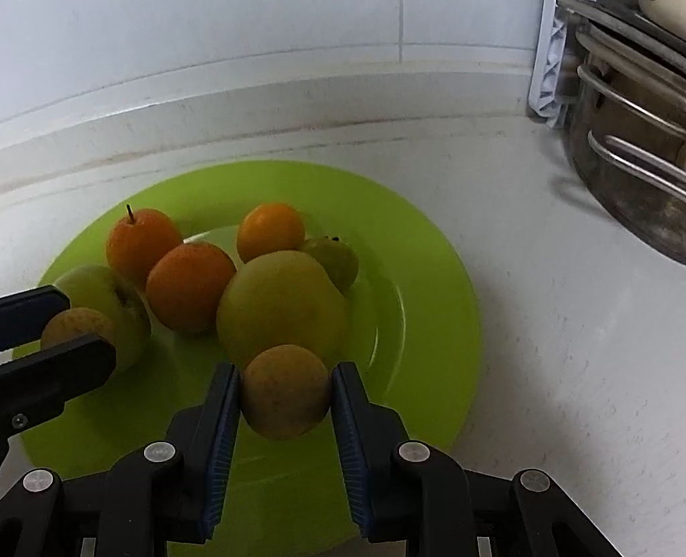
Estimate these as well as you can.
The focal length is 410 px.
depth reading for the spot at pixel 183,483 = 7.1 centimeters
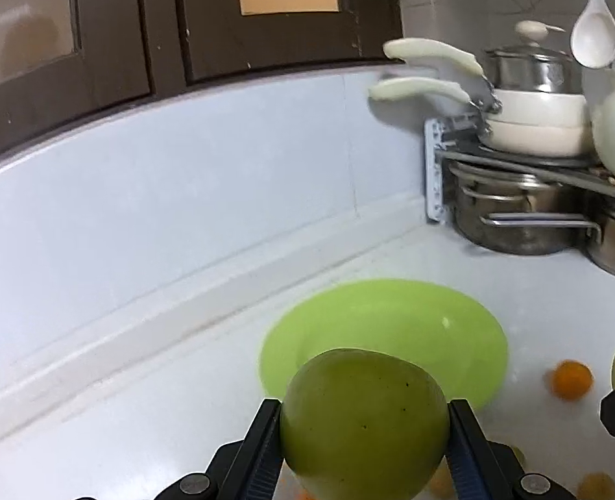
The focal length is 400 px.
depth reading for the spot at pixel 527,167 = 42.3 centimeters
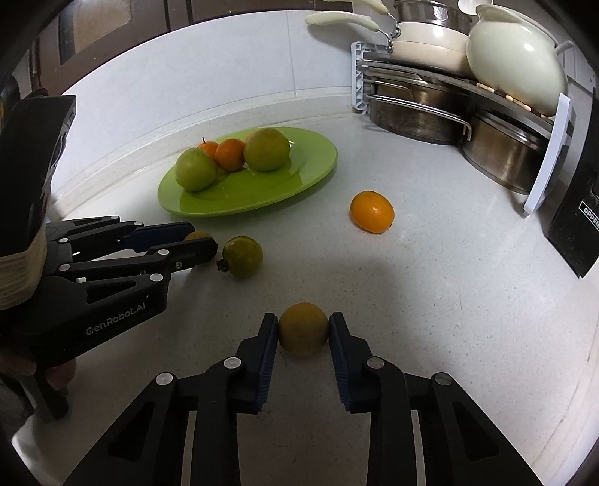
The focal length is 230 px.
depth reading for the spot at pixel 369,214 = 16.4 centimeters
